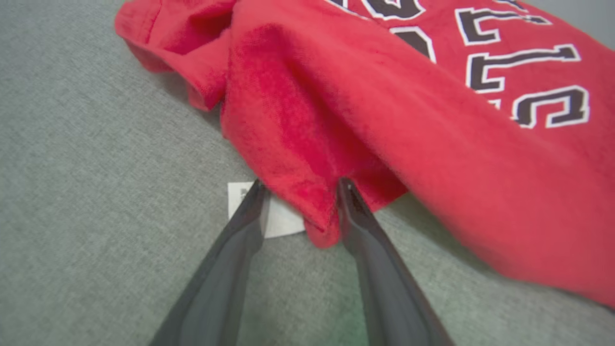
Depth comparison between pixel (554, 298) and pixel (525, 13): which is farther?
pixel (525, 13)
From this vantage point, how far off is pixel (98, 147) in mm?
104
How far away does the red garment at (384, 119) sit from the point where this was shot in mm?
88
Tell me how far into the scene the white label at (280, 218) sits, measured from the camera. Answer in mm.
97
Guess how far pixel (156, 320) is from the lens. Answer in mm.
82
